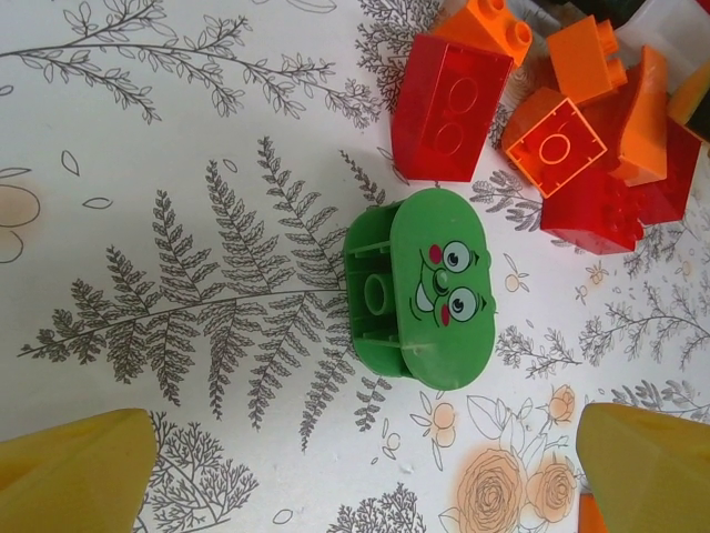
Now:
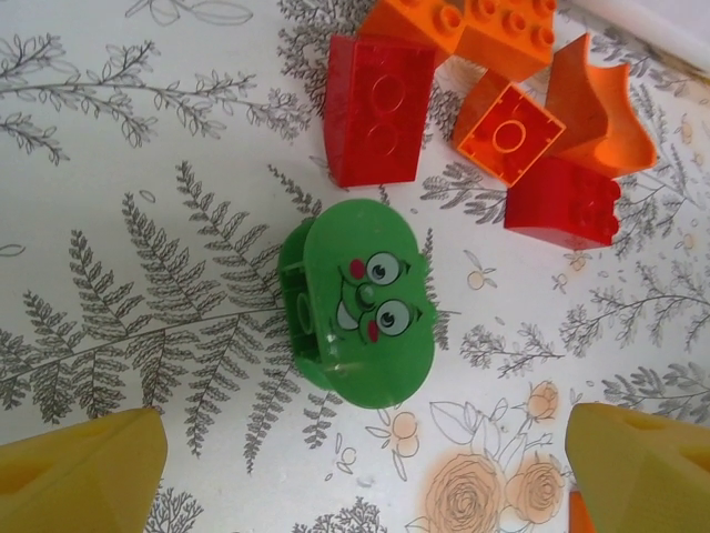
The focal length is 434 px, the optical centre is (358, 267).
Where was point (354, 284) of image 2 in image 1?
[432, 268]
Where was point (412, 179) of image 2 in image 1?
[468, 179]
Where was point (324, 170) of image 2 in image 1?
[389, 162]
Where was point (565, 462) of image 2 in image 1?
[577, 465]
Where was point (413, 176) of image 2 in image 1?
[469, 176]
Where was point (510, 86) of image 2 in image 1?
[566, 100]
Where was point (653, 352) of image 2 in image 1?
[654, 367]
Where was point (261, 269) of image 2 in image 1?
[328, 249]
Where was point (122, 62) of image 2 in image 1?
[217, 33]
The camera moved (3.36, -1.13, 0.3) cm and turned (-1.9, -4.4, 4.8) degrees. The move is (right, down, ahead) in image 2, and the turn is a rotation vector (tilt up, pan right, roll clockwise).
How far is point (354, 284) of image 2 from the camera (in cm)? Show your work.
Match in image 1: (432, 268)
Lens distortion: small
Corrected for the turn = (432, 268) rotated by (1.9, 4.4, -4.8) degrees = (466, 246)
Disparity in x = 466 − 354 = 112 px
Pixels from centre = 466 − 358 = 108 px
Depth = (focal length × move right − pixels from centre × move ahead) ÷ disparity = (434 × 3.36 − 108 × 0.3) ÷ 112 = (1458.24 − 32.4) ÷ 112 = 1425.84 ÷ 112 = 12.7 cm
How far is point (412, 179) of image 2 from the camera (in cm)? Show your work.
Match in image 1: (468, 179)
Lens distortion: small
Corrected for the turn = (468, 179) rotated by (1.9, 4.4, -4.8) degrees = (497, 151)
Disparity in x = 497 − 412 = 85 px
Pixels from centre = 497 − 358 = 139 px
Depth = (focal length × move right − pixels from centre × move ahead) ÷ disparity = (434 × 3.36 − 139 × 0.3) ÷ 85 = (1458.24 − 41.7) ÷ 85 = 1416.54 ÷ 85 = 16.7 cm
